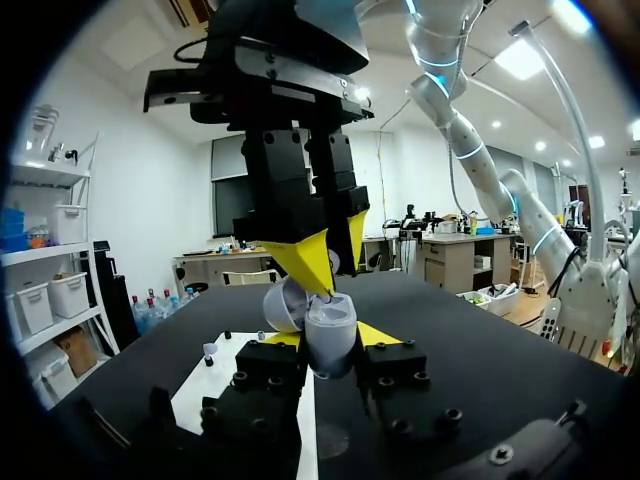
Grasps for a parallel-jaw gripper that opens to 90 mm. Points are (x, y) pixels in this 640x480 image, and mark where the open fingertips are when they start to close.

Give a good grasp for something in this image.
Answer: [[191, 365], [234, 356]]

